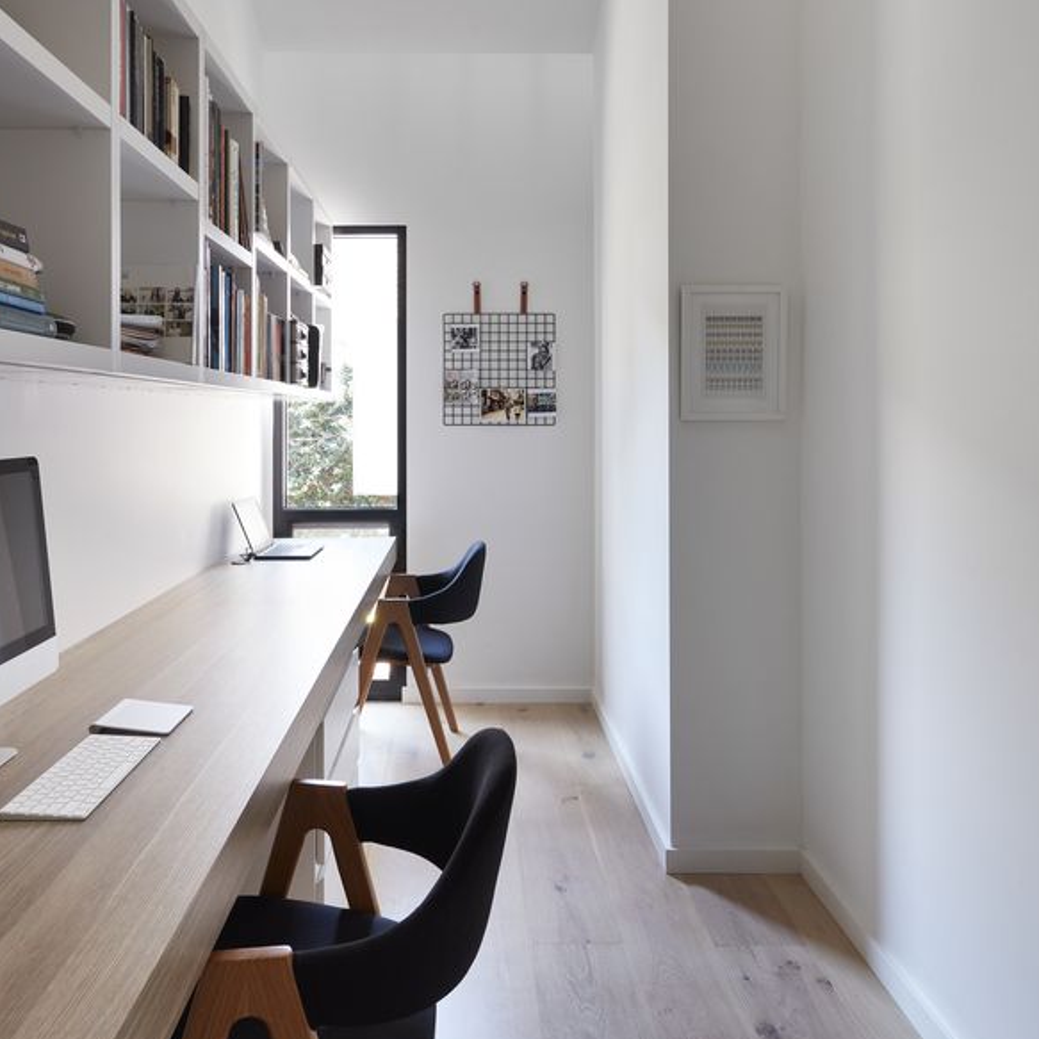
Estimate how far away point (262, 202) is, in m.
3.021
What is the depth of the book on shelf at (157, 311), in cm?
221.9
